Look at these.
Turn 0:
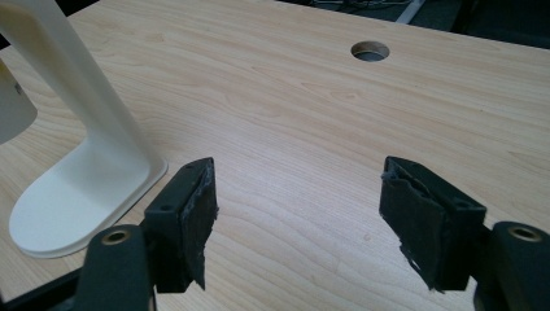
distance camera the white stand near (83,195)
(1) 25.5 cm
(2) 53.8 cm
1
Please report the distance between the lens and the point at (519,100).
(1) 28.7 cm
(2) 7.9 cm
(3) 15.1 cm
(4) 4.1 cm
1
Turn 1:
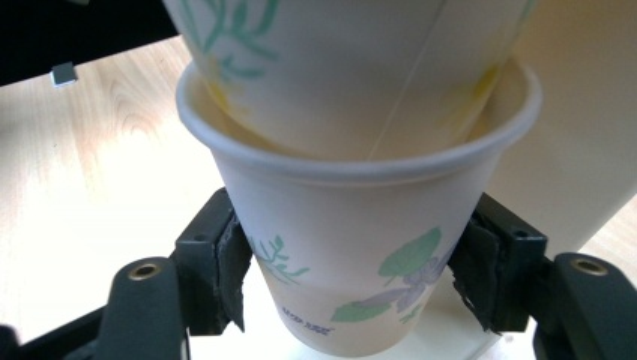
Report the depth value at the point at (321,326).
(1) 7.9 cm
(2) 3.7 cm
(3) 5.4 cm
1
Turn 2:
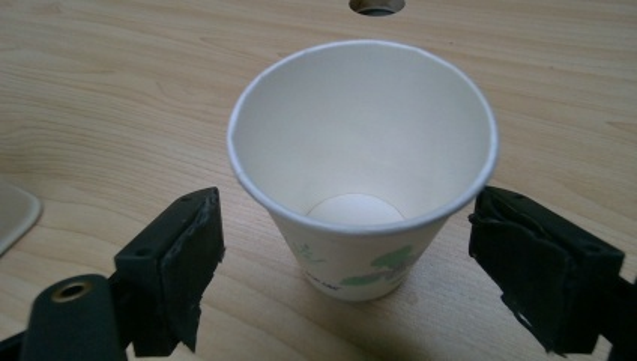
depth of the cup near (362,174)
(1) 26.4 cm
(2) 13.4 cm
2
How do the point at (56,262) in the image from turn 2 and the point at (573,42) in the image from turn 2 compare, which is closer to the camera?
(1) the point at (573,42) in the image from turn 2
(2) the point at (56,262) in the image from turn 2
2
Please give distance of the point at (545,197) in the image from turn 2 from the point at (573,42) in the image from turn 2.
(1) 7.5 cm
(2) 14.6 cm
2
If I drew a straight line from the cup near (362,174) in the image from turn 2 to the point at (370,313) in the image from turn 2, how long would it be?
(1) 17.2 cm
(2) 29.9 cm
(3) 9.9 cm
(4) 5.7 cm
4
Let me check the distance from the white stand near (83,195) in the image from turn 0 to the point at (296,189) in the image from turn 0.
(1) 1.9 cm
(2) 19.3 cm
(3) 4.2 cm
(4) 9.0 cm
2
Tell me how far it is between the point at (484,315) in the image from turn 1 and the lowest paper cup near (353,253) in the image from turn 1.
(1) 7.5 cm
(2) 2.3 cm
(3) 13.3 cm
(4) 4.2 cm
4
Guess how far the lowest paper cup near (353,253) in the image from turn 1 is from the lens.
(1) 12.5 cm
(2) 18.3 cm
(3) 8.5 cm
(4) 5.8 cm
4
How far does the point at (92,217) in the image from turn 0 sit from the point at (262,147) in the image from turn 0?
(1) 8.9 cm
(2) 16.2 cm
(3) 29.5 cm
2
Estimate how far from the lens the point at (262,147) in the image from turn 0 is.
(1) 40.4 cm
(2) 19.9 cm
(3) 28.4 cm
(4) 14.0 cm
3
